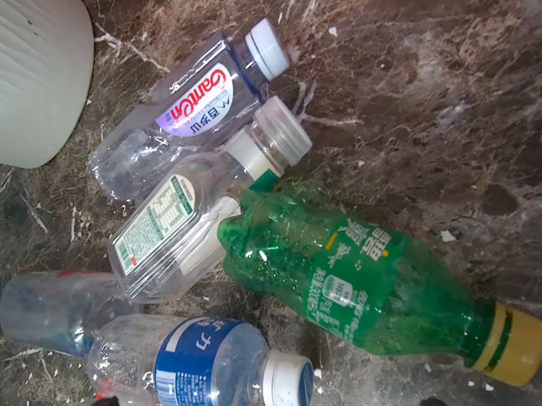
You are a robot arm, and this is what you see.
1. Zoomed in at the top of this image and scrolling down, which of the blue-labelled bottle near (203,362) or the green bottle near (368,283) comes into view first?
The green bottle.
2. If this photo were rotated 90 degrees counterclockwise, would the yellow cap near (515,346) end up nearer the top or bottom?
Top.
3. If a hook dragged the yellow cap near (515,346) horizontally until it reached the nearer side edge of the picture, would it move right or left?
Right.
